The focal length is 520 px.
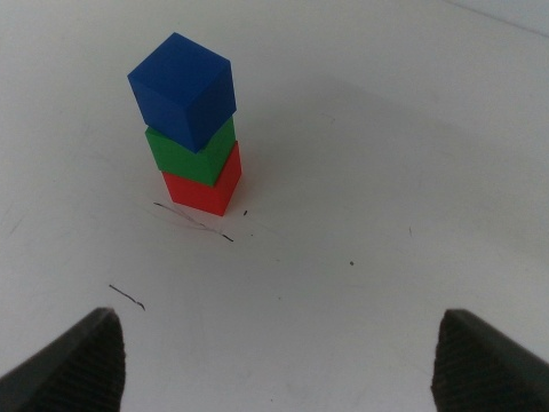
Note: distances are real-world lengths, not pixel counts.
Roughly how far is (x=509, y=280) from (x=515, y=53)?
0.269 metres

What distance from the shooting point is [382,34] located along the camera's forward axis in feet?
1.927

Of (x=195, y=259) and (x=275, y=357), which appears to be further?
(x=195, y=259)

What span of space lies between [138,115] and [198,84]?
21.3cm

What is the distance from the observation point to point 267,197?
475mm

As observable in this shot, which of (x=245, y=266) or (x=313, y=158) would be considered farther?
(x=313, y=158)

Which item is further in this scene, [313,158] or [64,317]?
[313,158]

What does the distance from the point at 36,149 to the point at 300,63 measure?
291mm

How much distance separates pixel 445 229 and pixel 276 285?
0.507ft

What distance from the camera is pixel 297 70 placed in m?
0.561

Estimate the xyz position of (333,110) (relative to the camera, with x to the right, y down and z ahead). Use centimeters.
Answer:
(6.0, -9.7, 53.0)

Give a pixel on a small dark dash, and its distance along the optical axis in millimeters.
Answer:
[126,295], 426 millimeters

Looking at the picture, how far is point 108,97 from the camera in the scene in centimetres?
54.8

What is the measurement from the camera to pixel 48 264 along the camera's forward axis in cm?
44.3

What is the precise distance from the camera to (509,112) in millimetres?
522

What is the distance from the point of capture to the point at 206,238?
0.454m

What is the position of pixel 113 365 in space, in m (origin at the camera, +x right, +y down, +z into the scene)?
(-0.034, 0.034, 0.109)

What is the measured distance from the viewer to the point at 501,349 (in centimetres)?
9.7
